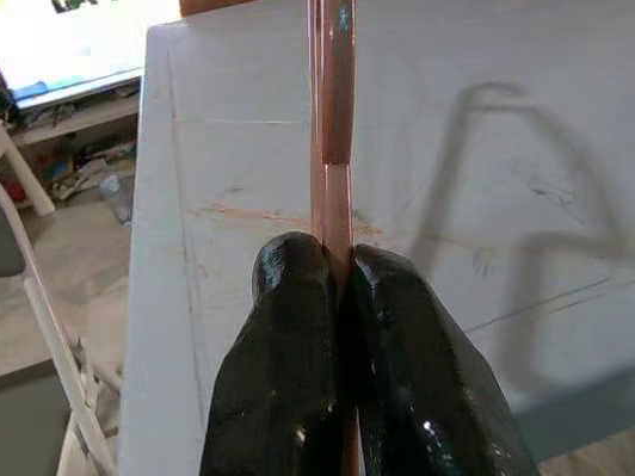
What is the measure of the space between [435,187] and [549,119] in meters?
0.081

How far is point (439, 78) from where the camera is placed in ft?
1.046

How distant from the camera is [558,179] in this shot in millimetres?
208

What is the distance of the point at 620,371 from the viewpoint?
13.7cm

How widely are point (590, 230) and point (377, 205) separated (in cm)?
8.2

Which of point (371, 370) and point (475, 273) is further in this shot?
point (475, 273)

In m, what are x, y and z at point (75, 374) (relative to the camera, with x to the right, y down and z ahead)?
(-0.306, 0.172, 0.606)

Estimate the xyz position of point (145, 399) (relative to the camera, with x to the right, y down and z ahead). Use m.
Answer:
(-0.054, 0.050, 0.151)

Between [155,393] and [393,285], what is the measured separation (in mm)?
107

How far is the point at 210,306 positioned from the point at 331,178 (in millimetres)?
100

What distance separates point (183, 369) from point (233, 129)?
203 mm

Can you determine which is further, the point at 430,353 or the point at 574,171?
the point at 574,171

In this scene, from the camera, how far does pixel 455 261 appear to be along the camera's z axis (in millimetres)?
178

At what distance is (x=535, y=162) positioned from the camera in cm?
22.0

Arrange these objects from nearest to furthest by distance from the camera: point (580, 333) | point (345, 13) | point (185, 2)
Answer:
point (345, 13)
point (580, 333)
point (185, 2)

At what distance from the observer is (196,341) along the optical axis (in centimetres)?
16.7

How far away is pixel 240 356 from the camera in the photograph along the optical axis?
0.217 ft

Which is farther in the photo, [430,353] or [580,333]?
[580,333]

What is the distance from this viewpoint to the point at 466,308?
0.159 m

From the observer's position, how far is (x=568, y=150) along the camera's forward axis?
0.733ft

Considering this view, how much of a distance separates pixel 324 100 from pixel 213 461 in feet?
0.218

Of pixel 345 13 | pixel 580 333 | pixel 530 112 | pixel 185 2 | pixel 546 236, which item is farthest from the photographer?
pixel 185 2

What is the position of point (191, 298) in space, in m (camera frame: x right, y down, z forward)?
(-0.048, 0.023, 0.185)
